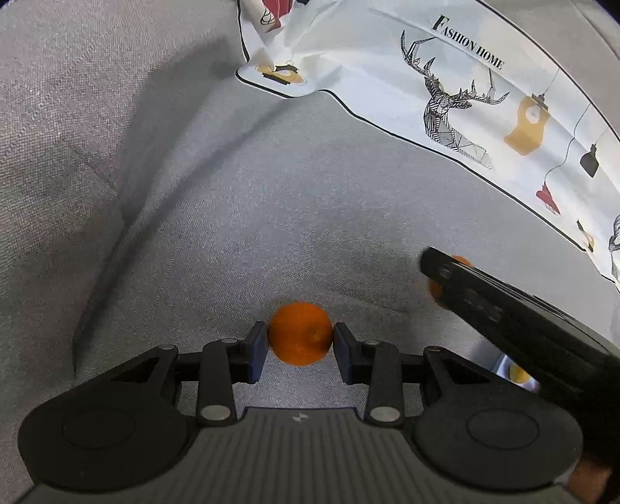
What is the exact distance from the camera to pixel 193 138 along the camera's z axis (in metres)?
0.230

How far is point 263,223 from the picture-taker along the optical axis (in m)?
0.219

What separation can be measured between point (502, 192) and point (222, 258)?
1.215 ft

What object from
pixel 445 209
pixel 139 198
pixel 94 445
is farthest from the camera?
pixel 445 209

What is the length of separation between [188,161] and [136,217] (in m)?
0.065

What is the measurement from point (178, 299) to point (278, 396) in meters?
0.093

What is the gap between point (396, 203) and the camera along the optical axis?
0.862 ft

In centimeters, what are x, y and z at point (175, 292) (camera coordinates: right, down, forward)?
(-8.6, 2.3, 18.2)

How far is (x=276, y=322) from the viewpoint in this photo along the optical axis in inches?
5.79

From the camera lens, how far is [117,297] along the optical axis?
0.543 ft

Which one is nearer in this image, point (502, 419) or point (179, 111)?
point (502, 419)

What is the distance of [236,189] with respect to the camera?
0.221 metres

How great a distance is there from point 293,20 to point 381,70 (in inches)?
5.73

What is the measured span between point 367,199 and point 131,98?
207mm

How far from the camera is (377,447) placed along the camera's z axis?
49mm

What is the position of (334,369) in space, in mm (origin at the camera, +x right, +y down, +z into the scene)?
(22, 77, 191)

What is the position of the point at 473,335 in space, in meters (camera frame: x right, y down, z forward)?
(0.162, 0.072, 0.232)

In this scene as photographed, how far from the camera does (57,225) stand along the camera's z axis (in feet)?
0.302

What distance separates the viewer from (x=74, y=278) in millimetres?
113

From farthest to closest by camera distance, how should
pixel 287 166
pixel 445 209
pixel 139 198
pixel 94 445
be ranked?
1. pixel 445 209
2. pixel 287 166
3. pixel 139 198
4. pixel 94 445

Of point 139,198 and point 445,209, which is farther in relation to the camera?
point 445,209

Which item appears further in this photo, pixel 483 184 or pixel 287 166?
pixel 483 184

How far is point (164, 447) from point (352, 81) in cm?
38.5
